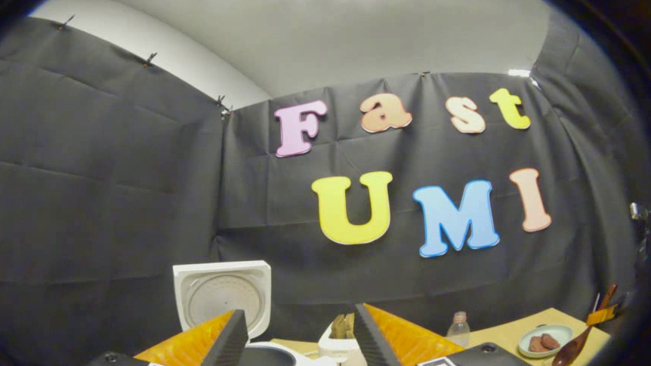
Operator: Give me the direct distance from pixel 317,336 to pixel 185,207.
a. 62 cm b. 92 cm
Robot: b
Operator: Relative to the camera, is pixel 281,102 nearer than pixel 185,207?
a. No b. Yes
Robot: a
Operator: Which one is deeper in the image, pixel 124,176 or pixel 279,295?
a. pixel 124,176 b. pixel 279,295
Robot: b
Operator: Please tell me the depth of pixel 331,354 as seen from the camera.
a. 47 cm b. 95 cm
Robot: a
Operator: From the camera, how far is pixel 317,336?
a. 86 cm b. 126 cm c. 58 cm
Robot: a
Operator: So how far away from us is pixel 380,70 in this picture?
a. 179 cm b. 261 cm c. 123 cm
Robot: b
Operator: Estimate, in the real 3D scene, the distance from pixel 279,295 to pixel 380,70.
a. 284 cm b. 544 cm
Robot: a
